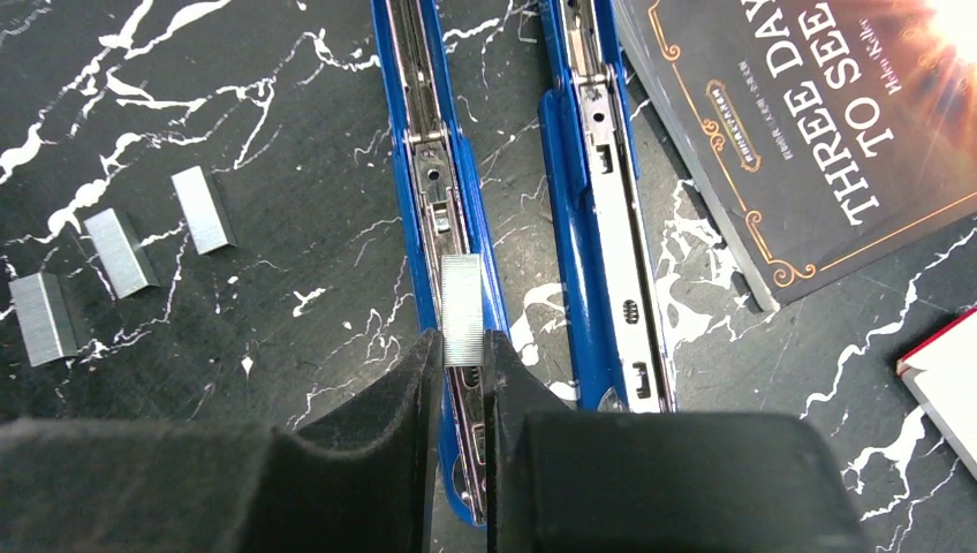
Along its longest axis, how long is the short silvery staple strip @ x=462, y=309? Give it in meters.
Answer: Estimated 0.034 meters.
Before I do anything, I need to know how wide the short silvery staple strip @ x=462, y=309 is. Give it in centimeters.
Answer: Somewhere near 1.2 centimeters.
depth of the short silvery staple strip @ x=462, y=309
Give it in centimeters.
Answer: It's 15.3 centimeters away.
